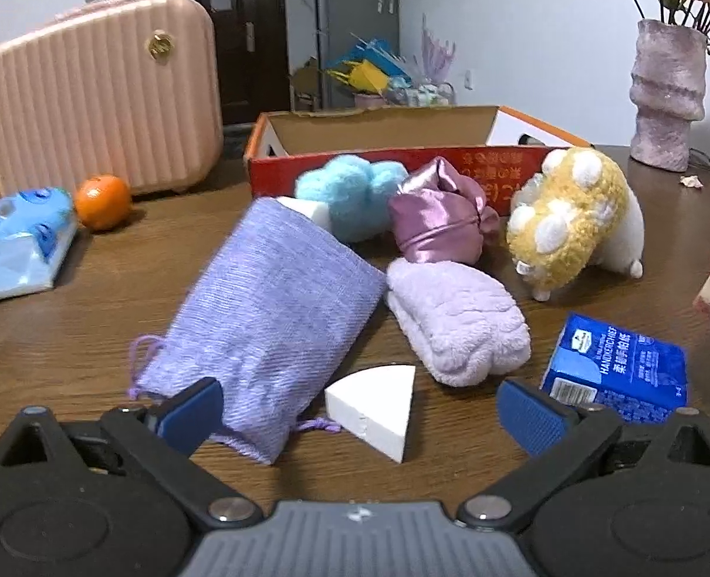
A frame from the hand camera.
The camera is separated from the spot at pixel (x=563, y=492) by 6.1 cm.
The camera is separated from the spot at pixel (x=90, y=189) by 38.5 cm.
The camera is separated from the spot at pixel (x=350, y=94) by 273.7 cm.
